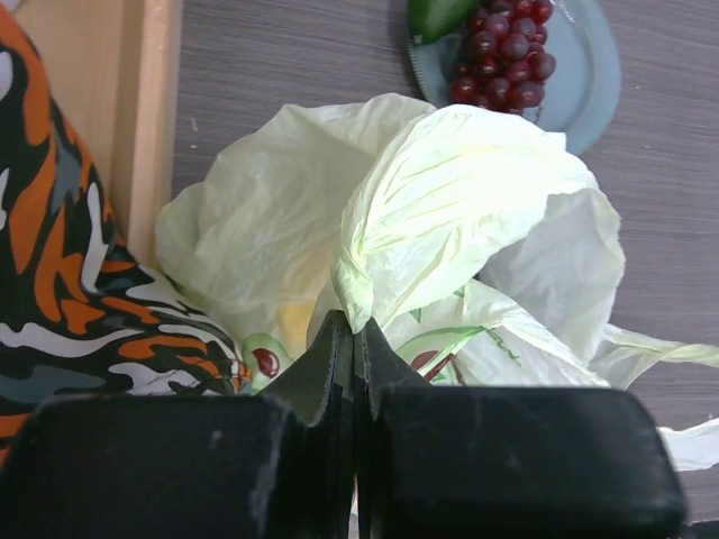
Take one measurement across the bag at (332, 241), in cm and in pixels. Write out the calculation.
Physical size ≈ 28.9 cm
Edge pixels: (156, 242), (618, 241)
Apparent size = sqrt((618 - 156)^2 + (242 - 241)^2) = 462 px
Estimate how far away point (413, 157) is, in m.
0.142
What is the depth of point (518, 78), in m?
0.338
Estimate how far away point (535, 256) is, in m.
0.302
